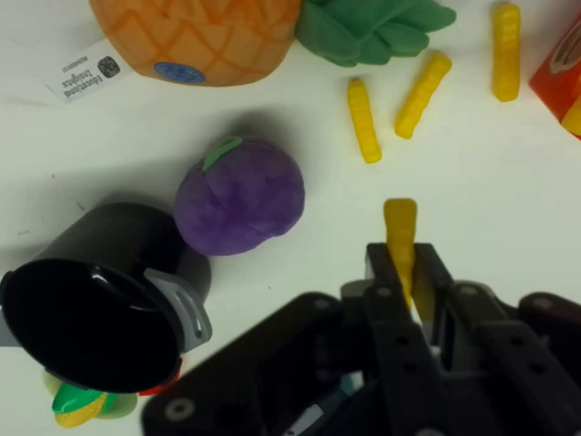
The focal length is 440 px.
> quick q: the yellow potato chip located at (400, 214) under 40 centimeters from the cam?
Yes
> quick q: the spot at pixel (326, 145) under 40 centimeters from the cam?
Yes
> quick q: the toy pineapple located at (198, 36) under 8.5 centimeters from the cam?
No
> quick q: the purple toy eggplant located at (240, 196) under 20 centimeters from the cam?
No
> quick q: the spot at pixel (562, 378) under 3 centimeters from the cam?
No
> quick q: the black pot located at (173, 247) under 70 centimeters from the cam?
Yes
